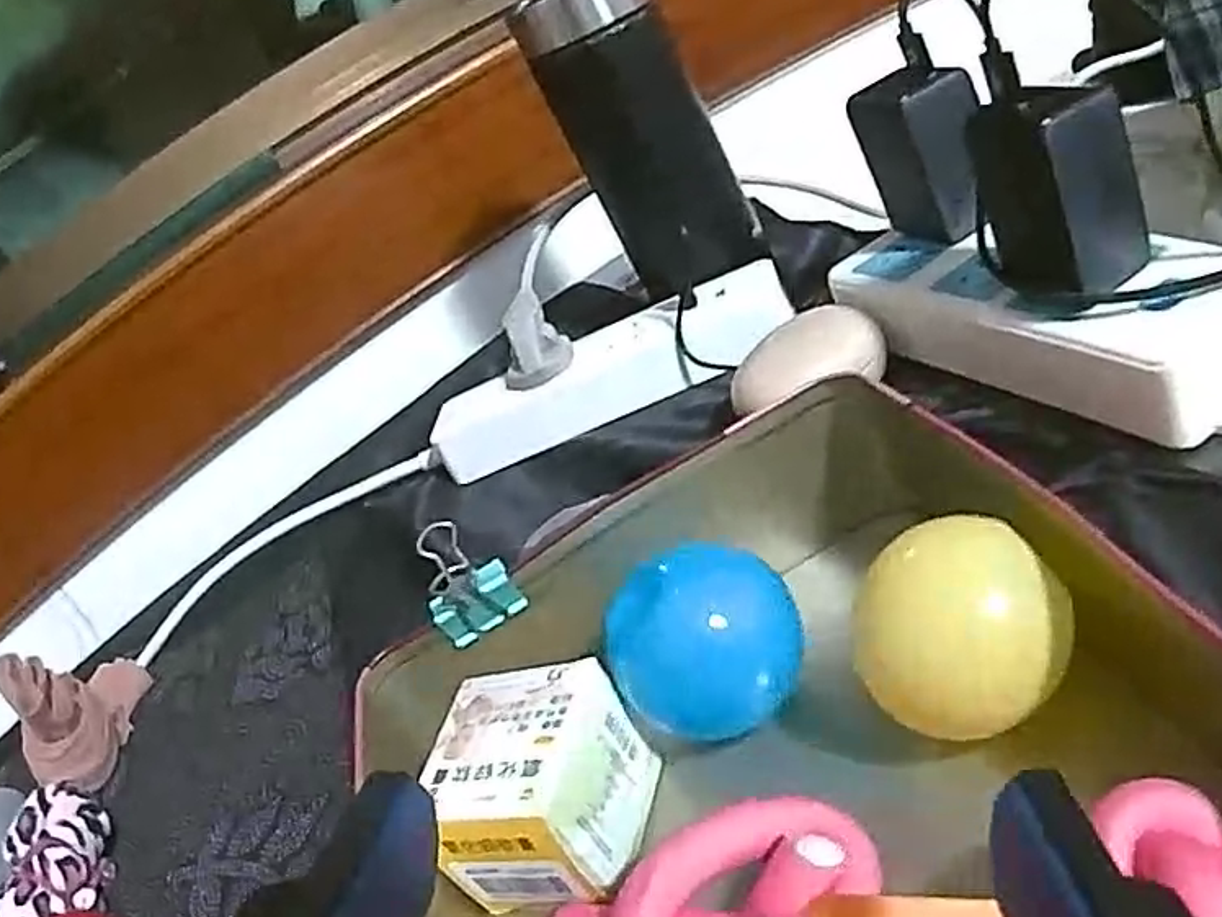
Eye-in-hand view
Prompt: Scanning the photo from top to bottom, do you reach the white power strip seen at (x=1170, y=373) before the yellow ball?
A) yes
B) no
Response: A

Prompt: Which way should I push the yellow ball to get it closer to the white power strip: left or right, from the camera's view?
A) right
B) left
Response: A

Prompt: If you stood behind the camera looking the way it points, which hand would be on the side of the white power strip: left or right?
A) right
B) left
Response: A

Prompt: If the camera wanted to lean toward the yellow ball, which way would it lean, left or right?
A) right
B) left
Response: A

